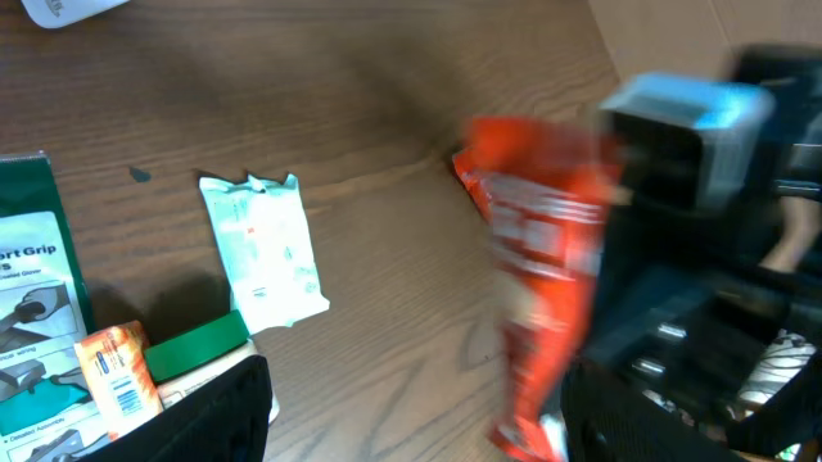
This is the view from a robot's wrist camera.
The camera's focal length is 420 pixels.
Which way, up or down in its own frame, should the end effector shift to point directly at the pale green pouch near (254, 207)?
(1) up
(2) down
(2) down
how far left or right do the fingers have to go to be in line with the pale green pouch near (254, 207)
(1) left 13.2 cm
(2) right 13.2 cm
(1) left 13.2 cm
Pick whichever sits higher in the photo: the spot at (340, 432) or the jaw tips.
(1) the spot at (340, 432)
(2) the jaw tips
(2) the jaw tips
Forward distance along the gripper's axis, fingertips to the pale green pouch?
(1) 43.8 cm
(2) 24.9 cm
(2) 24.9 cm
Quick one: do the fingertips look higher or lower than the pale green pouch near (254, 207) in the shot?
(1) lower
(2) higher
(1) lower
